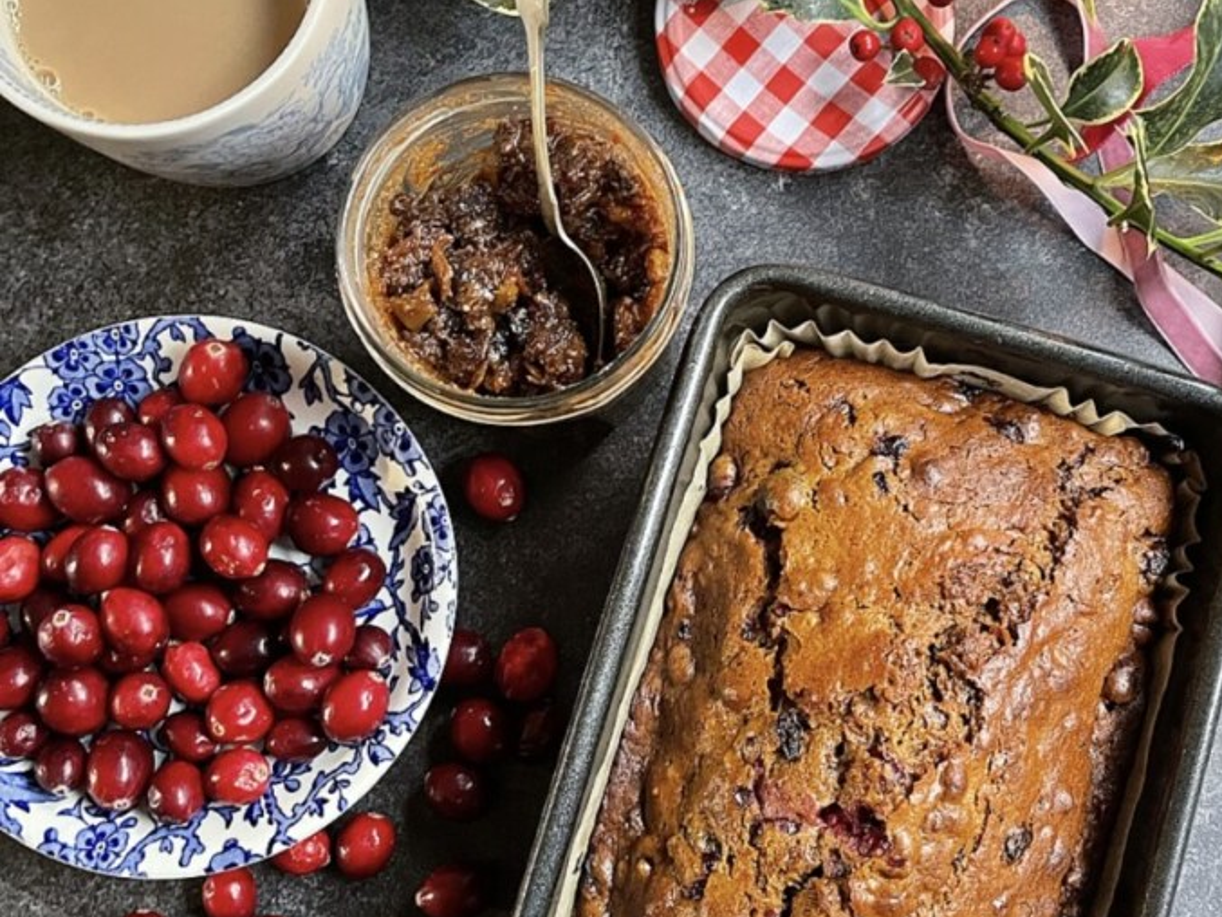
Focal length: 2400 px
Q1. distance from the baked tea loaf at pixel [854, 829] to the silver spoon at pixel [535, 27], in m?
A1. 0.189 m

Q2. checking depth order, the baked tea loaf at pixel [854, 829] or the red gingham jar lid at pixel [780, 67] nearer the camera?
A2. The baked tea loaf

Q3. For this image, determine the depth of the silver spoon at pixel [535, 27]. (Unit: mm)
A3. 532 mm

